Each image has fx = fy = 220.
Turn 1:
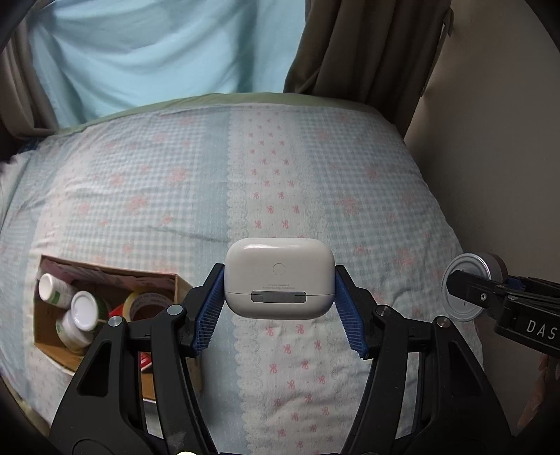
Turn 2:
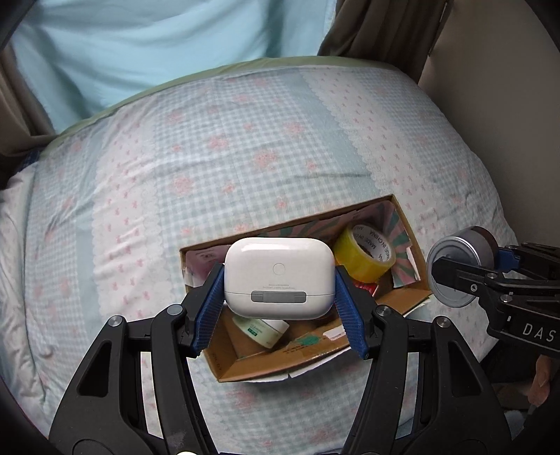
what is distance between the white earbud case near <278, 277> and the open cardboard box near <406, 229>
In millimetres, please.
260
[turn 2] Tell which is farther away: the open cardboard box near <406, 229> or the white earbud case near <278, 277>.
open cardboard box
